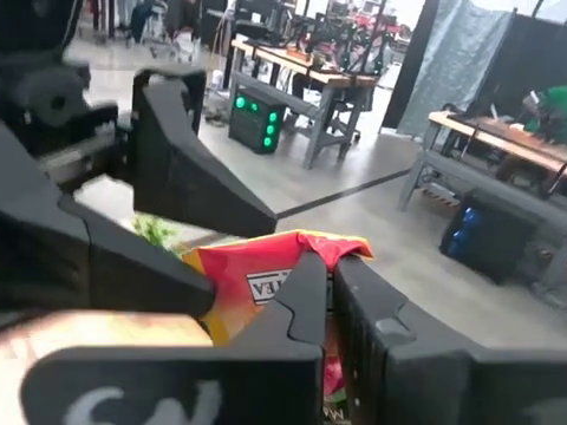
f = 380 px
Between pixel (291, 106) and pixel (242, 312), the one more in the foreground is pixel (242, 312).
From the look of it, pixel (221, 84) is 427 cm from the camera.
Measured in 3D, the distance from pixel (497, 337) to pixel (371, 48) is 257 cm.
The z-distance from the camera to pixel (40, 98) is 14 cm.
The vector from pixel (494, 280) to pixel (291, 106) has a length of 205 cm.
Taking depth into account, pixel (40, 98) and pixel (242, 312) are 11 cm apart.
Along the camera's viewing axis, pixel (497, 337) is 203 cm out.
